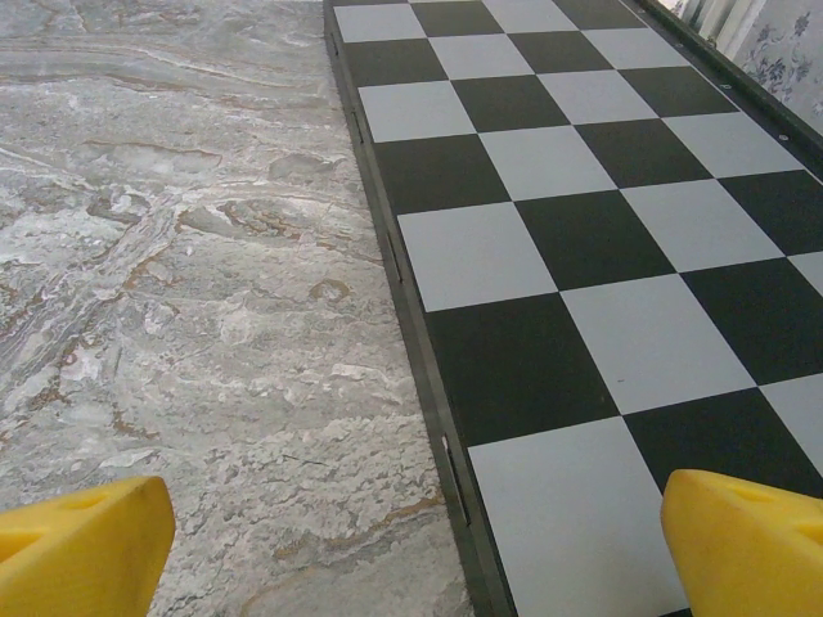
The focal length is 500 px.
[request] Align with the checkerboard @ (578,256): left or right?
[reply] right
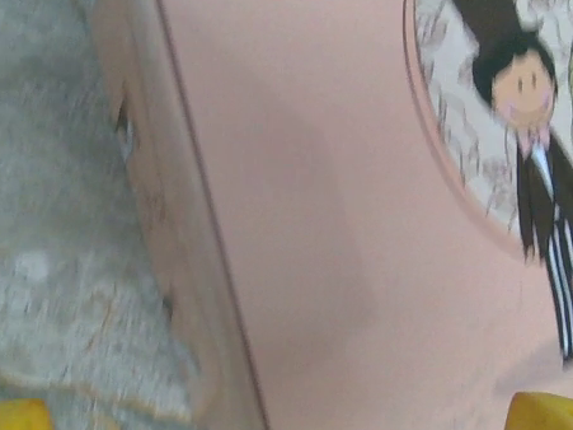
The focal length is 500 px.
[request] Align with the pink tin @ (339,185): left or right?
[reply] right
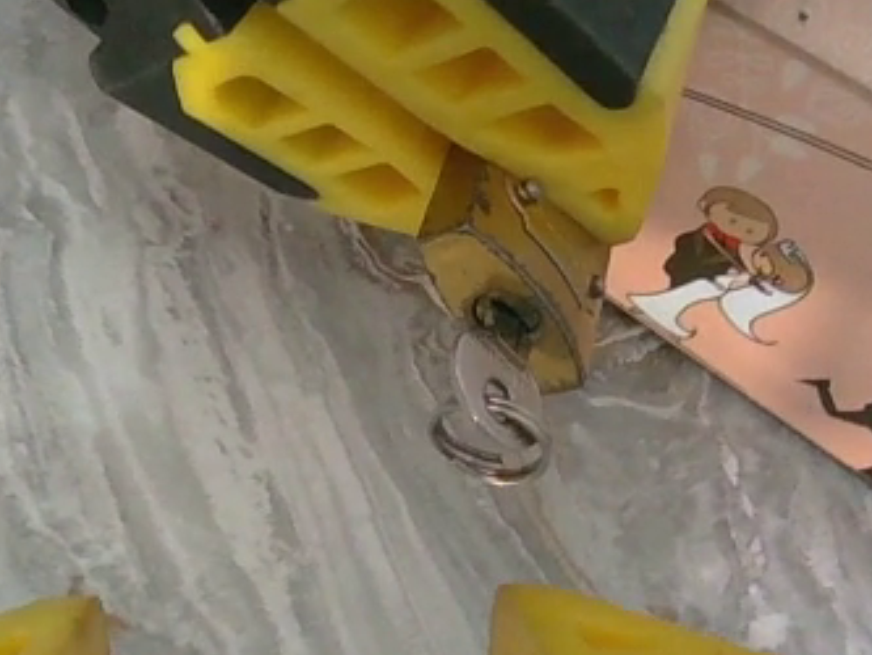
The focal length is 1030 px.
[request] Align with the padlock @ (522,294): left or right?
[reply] right
